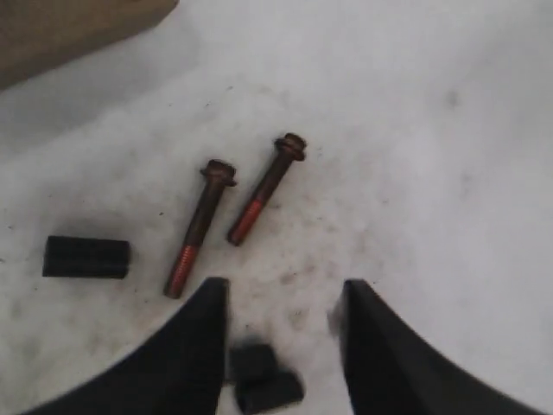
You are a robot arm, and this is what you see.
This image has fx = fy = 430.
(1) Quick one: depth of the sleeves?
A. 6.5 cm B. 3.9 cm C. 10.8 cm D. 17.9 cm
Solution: D
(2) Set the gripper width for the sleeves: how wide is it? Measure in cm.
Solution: 1.7 cm
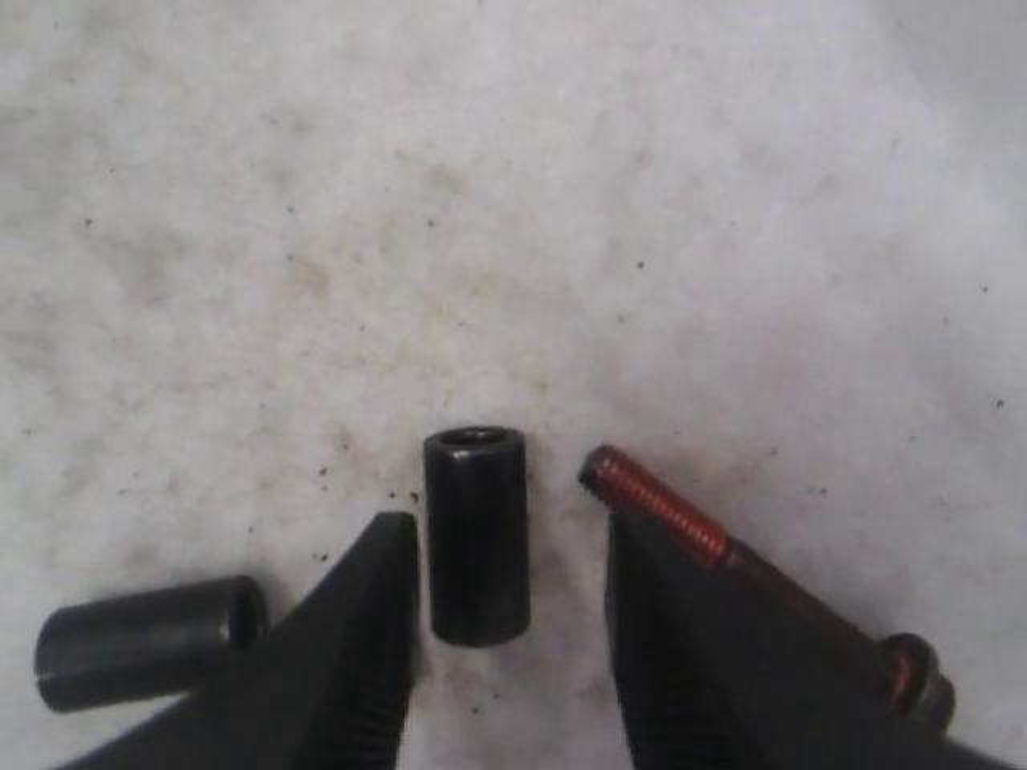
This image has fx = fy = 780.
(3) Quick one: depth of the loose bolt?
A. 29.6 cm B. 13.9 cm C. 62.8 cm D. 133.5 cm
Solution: B
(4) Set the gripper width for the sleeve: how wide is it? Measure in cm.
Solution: 1.7 cm
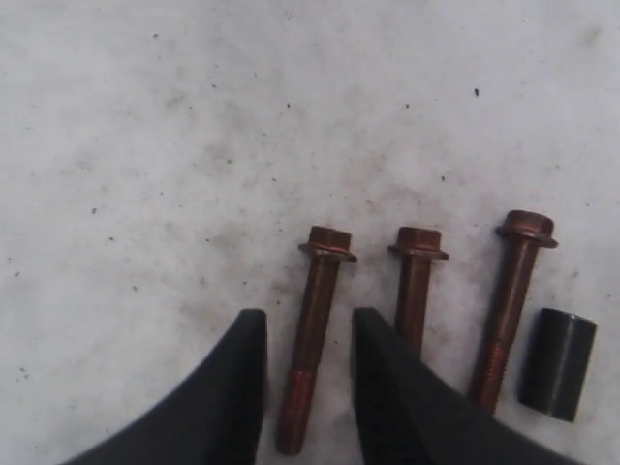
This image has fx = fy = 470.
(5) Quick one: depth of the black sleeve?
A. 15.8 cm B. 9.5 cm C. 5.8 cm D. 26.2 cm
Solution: A
